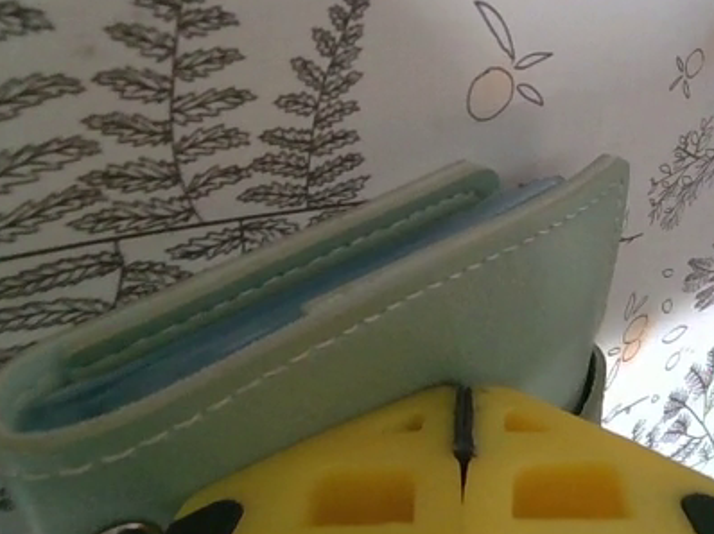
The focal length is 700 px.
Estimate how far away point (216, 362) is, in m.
0.070
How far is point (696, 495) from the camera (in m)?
0.064
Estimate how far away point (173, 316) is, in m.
0.074
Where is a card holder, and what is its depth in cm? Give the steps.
Location: (497, 301)
Edge pixels: (9, 482), (616, 252)
Size in pixels = √((616 − 9)² + (482 − 252)²) = 649 px
Physical size ≈ 8.1 cm
Distance = focal length × physical size / size in pixels = 700 × 8.1 / 649 = 8.7 cm
